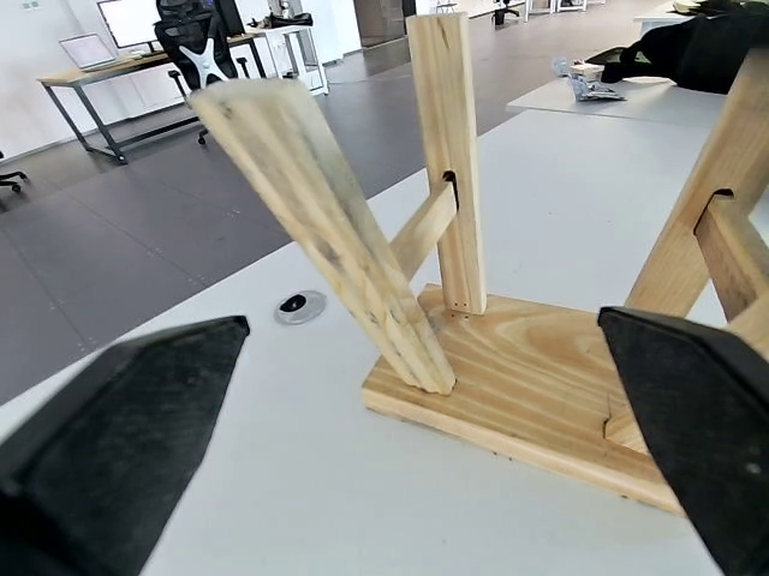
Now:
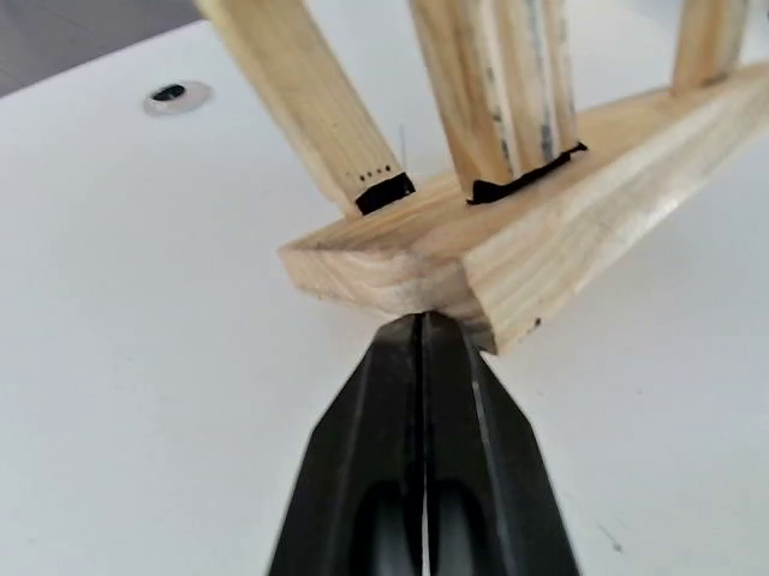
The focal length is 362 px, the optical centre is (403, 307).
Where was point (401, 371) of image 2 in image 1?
on the gripper
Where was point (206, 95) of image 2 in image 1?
[323, 303]
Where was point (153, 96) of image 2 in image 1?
[281, 307]
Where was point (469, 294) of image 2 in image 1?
moved
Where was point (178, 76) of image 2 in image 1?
[300, 285]
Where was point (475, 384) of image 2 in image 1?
on the gripper
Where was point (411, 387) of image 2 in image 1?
on the gripper
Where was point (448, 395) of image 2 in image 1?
on the gripper
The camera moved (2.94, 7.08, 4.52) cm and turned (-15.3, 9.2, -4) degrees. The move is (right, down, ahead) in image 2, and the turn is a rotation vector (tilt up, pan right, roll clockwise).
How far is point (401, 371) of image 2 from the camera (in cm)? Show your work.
Match in image 1: it moves with the camera, so can't triangulate
Estimated depth ~ 6.7 cm
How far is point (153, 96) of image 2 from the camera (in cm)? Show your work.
Match in image 1: (281, 307)
Lens distortion: small
Without the rotation = (281, 307) rotated by (15.3, -9.2, 4) degrees = (209, 192)
Disparity in y = 192 - 96 = 96 px
Pixels from centre = 192 - 307 = -115 px
Depth = (focal length * move down - pixels from centre * move ahead) / disparity = (362 * 7.08 - (-115) * 4.52) / 96 = (2562.96 - (-519.8)) / 96 = 3082.76 / 96 = 32.1 cm
